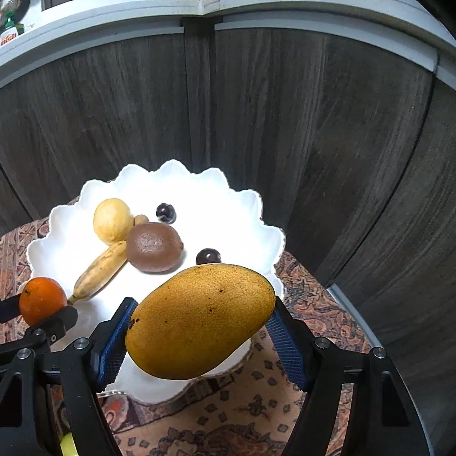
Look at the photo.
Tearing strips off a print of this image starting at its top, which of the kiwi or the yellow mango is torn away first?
The kiwi
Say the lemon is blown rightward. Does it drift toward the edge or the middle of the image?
The middle
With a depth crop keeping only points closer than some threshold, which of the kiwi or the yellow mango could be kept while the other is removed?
The yellow mango
